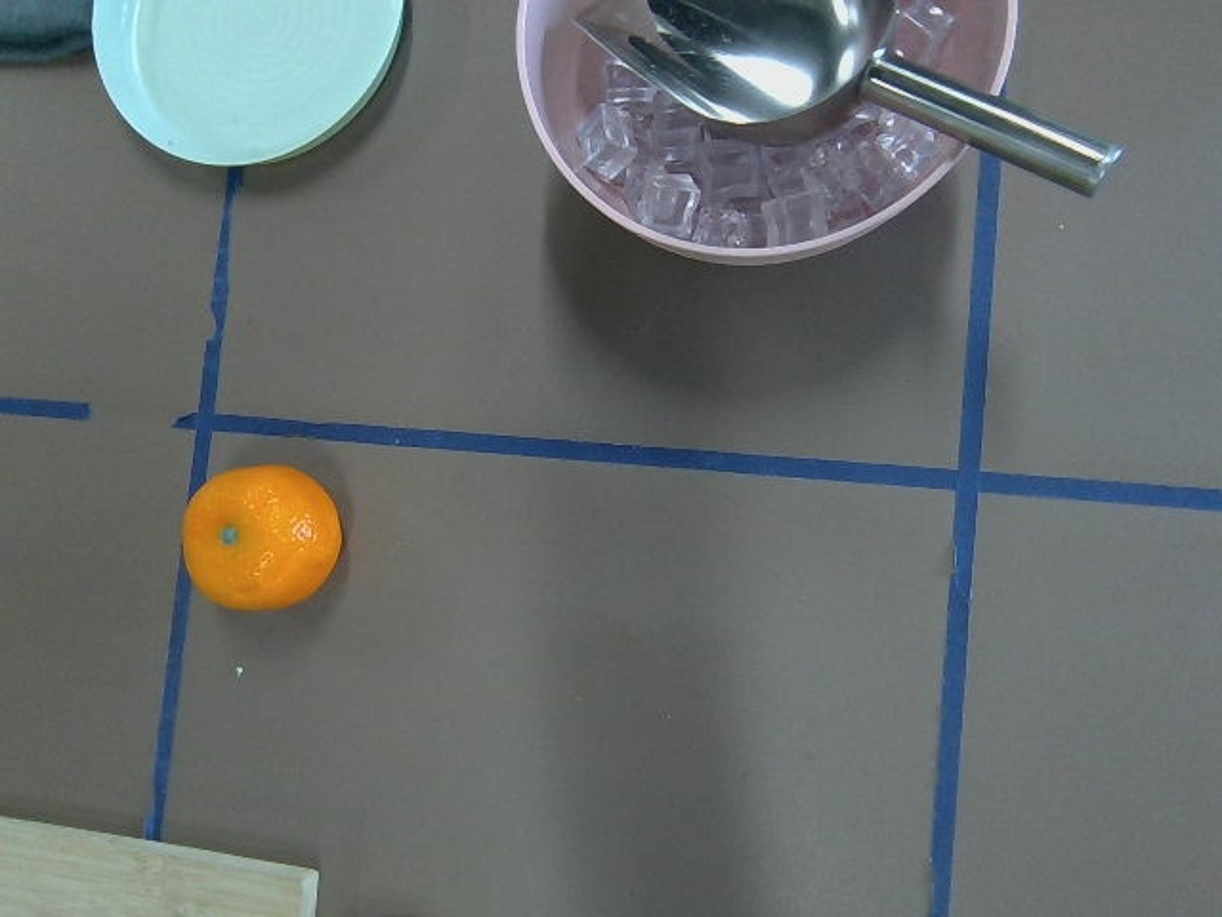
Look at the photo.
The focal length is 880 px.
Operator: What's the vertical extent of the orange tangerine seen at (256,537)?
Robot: ~5.5 cm
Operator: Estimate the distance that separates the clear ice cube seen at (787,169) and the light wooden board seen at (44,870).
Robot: ~52.6 cm
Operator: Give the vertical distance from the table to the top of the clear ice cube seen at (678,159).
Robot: ~5.1 cm
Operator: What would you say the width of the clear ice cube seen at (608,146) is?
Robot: ~3.0 cm
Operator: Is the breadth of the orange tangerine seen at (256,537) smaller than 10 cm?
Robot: yes
